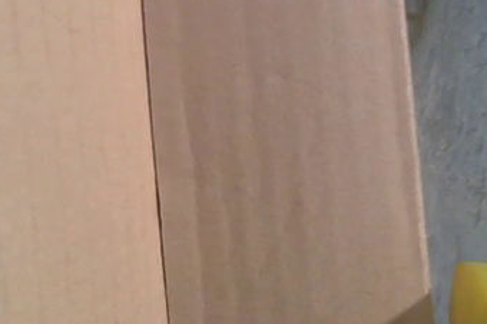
Looking through the wrist camera, do I go up or down to face the box at (176, 124) head-on?

up

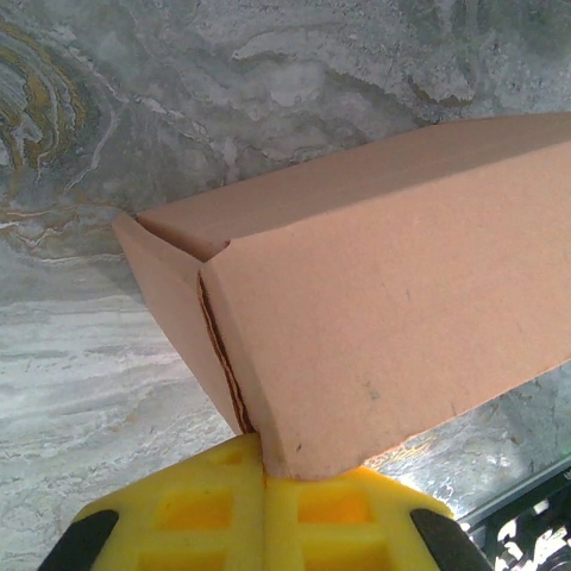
Looking through the wrist camera, do I go up or down to face the box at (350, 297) head-on?

up

